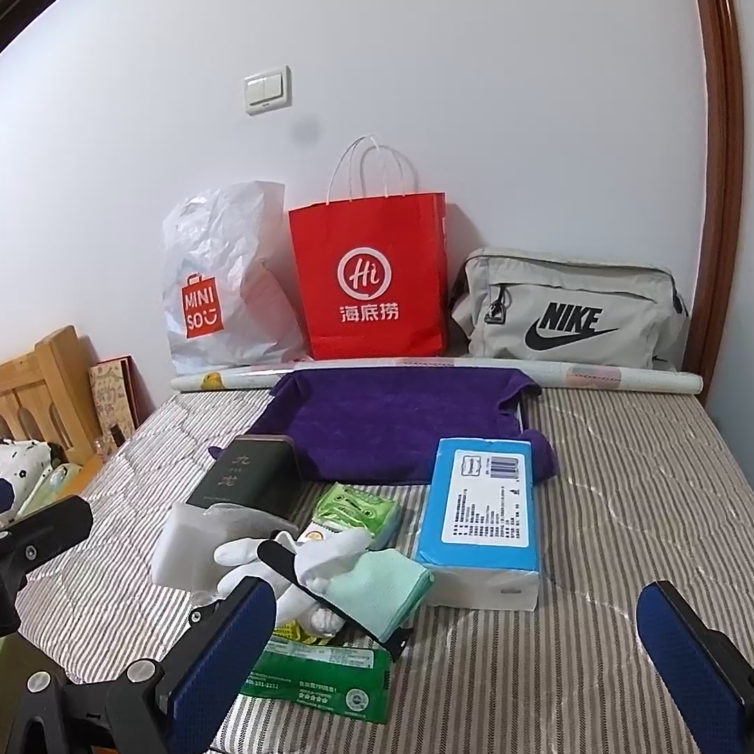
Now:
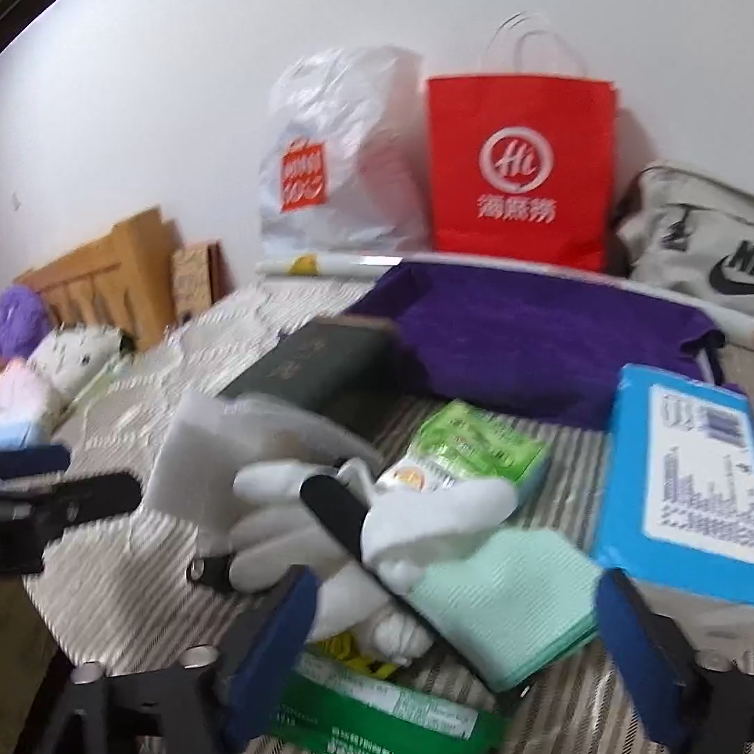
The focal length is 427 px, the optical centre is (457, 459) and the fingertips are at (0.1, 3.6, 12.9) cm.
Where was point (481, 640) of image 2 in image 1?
[362, 613]
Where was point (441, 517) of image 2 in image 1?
[331, 552]
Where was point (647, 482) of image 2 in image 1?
[445, 513]
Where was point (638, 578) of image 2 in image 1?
[440, 565]
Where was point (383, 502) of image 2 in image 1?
[301, 550]
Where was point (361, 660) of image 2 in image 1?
[308, 639]
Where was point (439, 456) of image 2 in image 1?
[330, 520]
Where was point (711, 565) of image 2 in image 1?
[484, 551]
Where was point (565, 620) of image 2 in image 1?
[403, 595]
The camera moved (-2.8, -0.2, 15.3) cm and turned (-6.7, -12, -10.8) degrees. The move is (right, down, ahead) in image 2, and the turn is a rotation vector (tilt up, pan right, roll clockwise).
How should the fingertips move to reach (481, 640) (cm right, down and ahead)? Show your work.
In image 1: (362, 613)
Lens distortion: small
Without the rotation = (362, 613) rotated by (6.7, 12, 10.8) degrees = (433, 544)
Disparity in y = 544 - 640 = -96 px
Pixels from centre = 544 - 459 = 85 px
Depth = (focal length × move down - pixels from centre × move ahead) / disparity = (427 × (-0.2) - 85 × 15.3) / (-96) = (-85.4 - 1300.5) / (-96) = -1385.9 / (-96) = 14.4 cm
Right of the camera ≈ 0.9 cm
Down from the camera ≈ 6.6 cm
From the fingertips = (right, down, depth) - fingertips = (0.9, 6.6, 14.4) - (0.1, 3.6, 12.9) = (0.8, 3.0, 1.5) cm
Between the fingers? no
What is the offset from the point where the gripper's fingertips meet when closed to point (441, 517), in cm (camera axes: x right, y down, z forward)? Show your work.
In image 1: (331, 552)
Lens distortion: too large to triangulate
Depth by eye ≈ 15.4 cm
Right of the camera = (x - centre x) × depth / focal length = (441 - 457) × 15.4 / 427 = -0.6 cm
Down from the camera = (y - centre y) × depth / focal length = (517 - 459) × 15.4 / 427 = 2.1 cm
From the fingertips = (right, down, depth) - fingertips = (-0.6, 2.1, 15.4) - (0.1, 3.6, 12.9) = (-0.7, -1.5, 2.5) cm
Between the fingers? no
